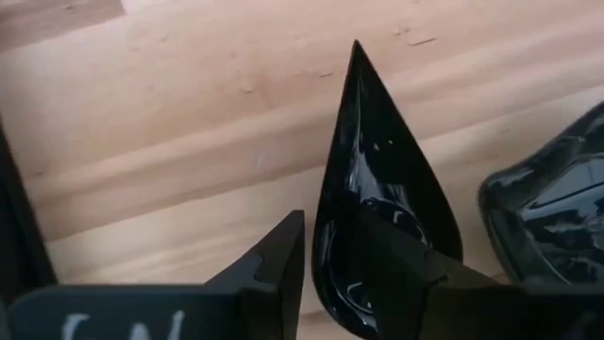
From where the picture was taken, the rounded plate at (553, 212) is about 0.086 metres away.
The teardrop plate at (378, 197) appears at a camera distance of 0.091 metres.
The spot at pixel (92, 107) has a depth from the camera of 0.111 metres.
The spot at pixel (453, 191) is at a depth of 0.112 metres.
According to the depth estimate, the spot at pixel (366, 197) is 0.091 metres from the camera.
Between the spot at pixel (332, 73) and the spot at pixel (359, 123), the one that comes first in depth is the spot at pixel (359, 123).
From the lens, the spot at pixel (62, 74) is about 0.110 metres away.
